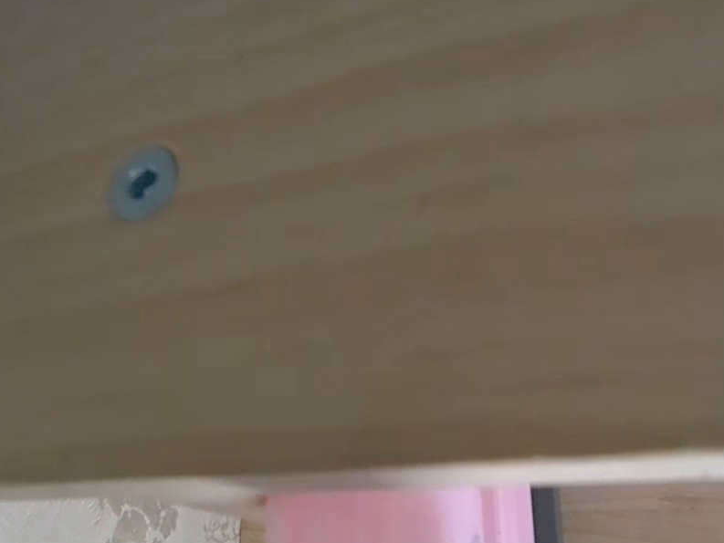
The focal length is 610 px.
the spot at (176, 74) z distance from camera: 8.9 cm
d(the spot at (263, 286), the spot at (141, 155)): 3.0 cm
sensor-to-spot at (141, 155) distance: 8.5 cm
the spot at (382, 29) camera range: 7.9 cm
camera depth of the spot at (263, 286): 6.9 cm
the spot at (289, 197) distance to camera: 7.3 cm
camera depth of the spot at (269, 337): 6.6 cm
